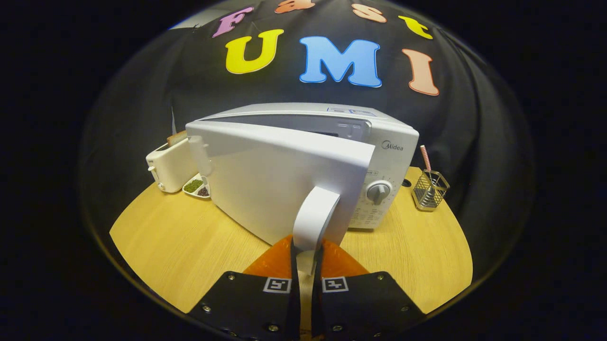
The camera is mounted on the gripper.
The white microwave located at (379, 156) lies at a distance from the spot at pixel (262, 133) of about 0.153 metres.
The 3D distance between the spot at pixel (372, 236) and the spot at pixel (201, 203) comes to 0.456 metres.
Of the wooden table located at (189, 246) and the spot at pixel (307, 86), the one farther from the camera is the spot at pixel (307, 86).
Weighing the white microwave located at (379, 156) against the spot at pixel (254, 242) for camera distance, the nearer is the white microwave located at (379, 156).
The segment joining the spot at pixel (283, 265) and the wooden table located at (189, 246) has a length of 0.309 metres.
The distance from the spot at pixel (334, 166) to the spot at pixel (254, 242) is 0.258 metres.
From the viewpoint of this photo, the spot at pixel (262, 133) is 0.126 metres away.
